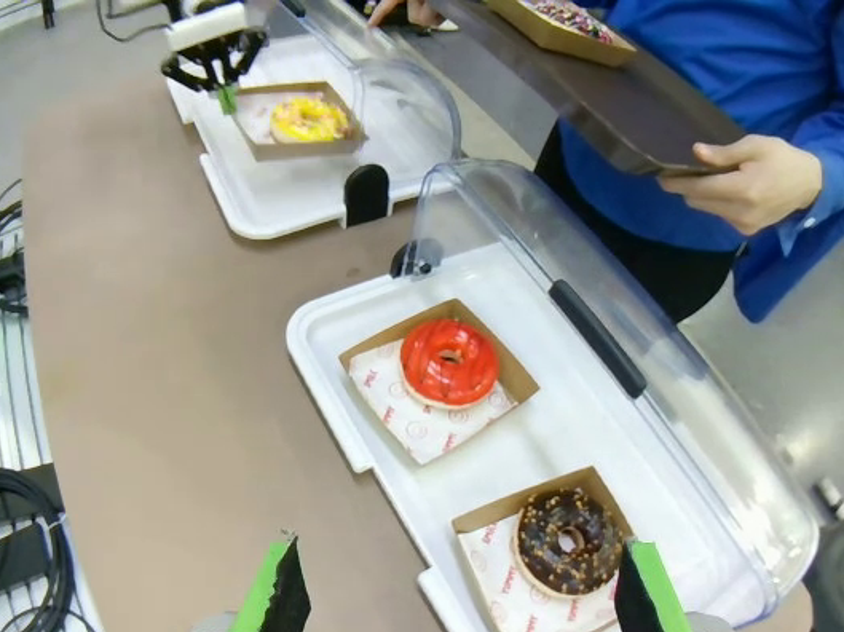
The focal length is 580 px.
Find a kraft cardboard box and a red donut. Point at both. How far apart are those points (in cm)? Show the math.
Kraft cardboard box: at (538, 623), depth ≈ 43.6 cm
Red donut: at (450, 363), depth ≈ 52.3 cm
Difference across the image ≈ 22.3 cm
Depth difference = 52.3 - 43.6 = 8.7 cm
Distance = √(difference across the image² + depth difference²) = √(22.3² + 8.7²) = 23.9 cm
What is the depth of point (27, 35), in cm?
218.9
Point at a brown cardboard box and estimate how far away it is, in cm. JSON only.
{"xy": [265, 150], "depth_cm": 59.6}
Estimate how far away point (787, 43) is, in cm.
44.5
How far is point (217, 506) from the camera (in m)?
0.46
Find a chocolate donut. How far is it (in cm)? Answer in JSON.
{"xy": [567, 541], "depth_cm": 46.0}
